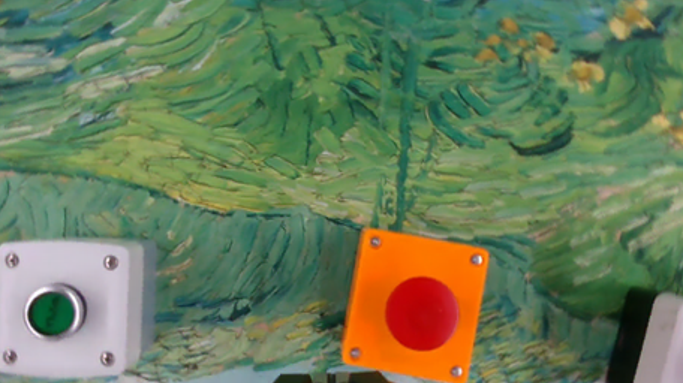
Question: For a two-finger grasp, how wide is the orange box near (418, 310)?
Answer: 0.073 meters.

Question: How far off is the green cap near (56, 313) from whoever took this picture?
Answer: 0.360 meters.

